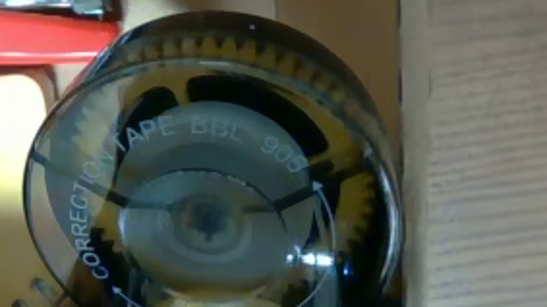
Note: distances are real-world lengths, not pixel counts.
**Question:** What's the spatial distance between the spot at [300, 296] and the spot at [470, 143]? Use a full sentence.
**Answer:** From the spot at [300, 296] to the spot at [470, 143] it is 12.3 cm.

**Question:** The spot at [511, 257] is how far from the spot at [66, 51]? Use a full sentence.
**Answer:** The straight-line distance between the spot at [66, 51] and the spot at [511, 257] is 15.0 cm.

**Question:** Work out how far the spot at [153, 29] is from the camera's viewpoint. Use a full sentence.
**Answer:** The camera sees the spot at [153, 29] at a depth of 8.4 cm.

